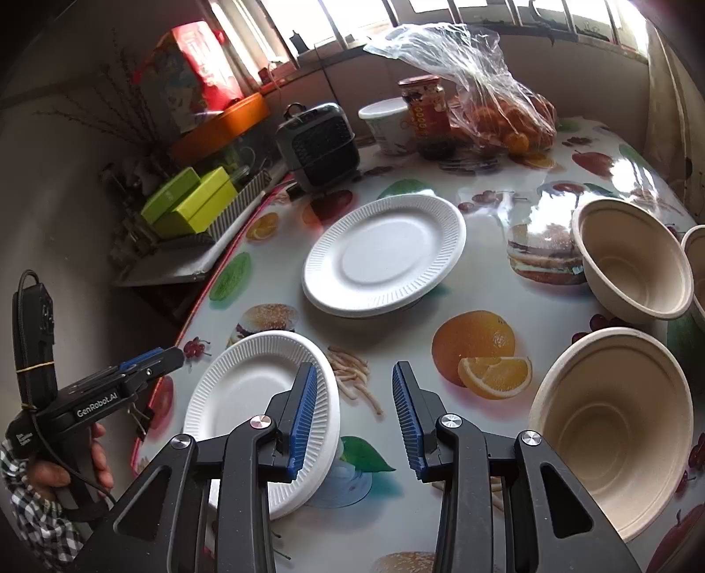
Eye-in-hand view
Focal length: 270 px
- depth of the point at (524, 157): 30.5 centimeters
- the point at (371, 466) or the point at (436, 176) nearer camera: the point at (371, 466)
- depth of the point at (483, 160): 33.0 centimeters
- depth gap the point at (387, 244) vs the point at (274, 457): 21.6 centimeters
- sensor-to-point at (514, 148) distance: 30.2 centimeters
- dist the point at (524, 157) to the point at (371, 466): 43.2 centimeters
